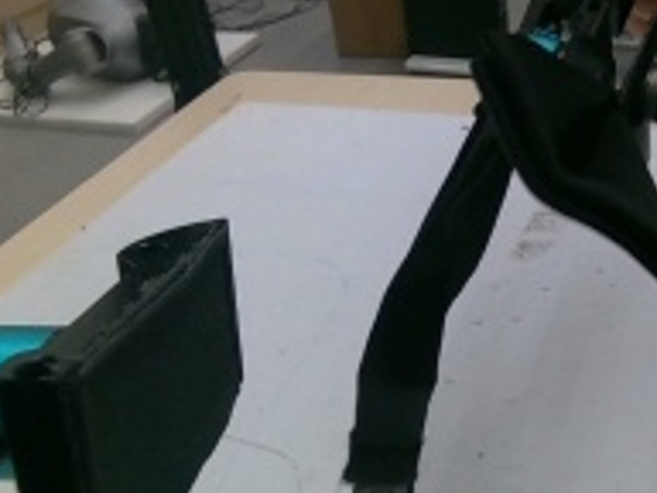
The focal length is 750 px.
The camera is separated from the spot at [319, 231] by 18.4 inches.
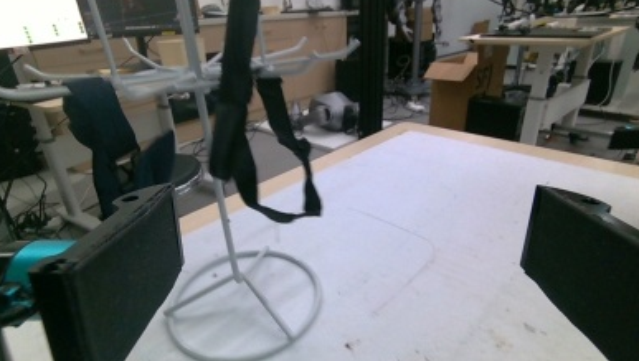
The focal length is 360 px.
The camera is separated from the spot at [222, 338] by 11.4 inches.
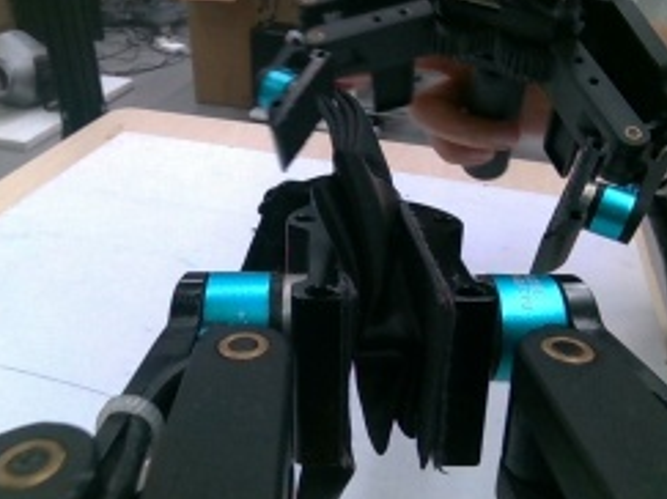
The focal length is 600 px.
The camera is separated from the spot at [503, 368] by 3.3 inches.
